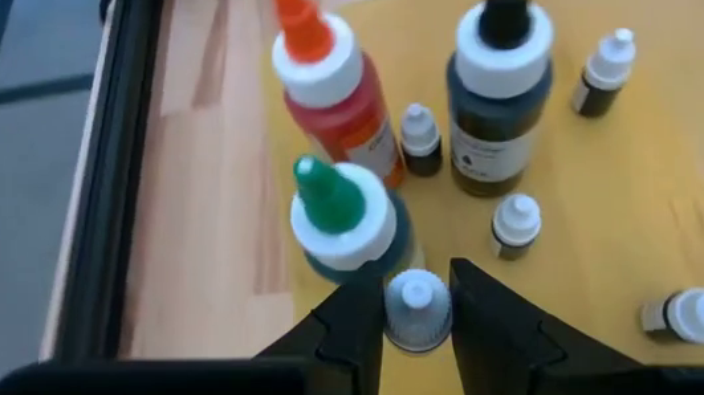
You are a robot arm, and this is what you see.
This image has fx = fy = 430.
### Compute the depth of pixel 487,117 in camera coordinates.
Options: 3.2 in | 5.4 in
5.4 in

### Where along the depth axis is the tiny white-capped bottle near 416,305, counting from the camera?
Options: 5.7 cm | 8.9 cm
8.9 cm

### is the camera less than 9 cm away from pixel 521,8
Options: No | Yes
No

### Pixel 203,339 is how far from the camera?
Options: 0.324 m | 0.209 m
0.209 m

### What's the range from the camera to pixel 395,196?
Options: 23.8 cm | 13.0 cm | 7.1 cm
13.0 cm

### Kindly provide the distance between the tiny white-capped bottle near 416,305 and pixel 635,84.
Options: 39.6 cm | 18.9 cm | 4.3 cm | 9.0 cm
18.9 cm

